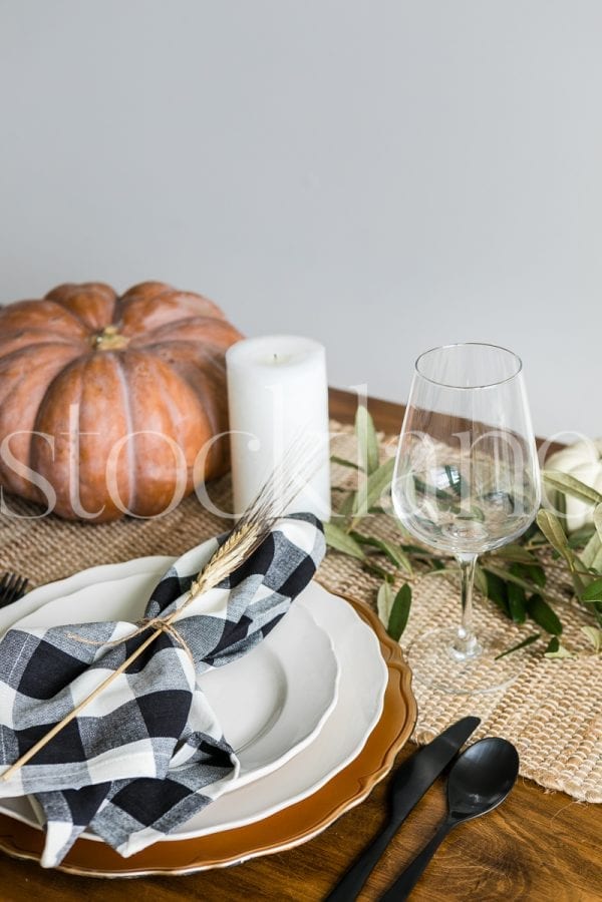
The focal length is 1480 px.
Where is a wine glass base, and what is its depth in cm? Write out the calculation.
Location: (468, 670)
Edges: (407, 657), (522, 669)
Apparent size = √((522 − 407)² + (669 − 657)²) = 116 px
Physical size ≈ 7.4 cm
Depth = focal length × physical size / apparent size = 1480 × 7.4 / 116 = 94.4 cm
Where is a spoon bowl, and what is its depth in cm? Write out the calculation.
Location: (482, 778)
Edges: (453, 817), (508, 742)
Apparent size = √((508 − 453)² + (817 − 742)²) = 93 px
Physical size ≈ 5.4 cm
Depth = focal length × physical size / apparent size = 1480 × 5.4 / 93 = 85.9 cm
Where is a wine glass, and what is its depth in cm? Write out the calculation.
Location: (465, 491)
Edges: (462, 690), (468, 344)
Apparent size = √((468 − 462)² + (690 − 344)²) = 346 px
Physical size ≈ 21.4 cm
Depth = focal length × physical size / apparent size = 1480 × 21.4 / 346 = 91.5 cm
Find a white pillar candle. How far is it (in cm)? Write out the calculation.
Location: (278, 415)
Edges: (272, 337), (290, 509)
Apparent size = √((290 − 272)² + (509 − 337)²) = 173 px
Physical size ≈ 12.7 cm
Depth = focal length × physical size / apparent size = 1480 × 12.7 / 173 = 108.6 cm
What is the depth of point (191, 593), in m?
0.899
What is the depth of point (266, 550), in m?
0.933
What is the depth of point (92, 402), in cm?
110.4
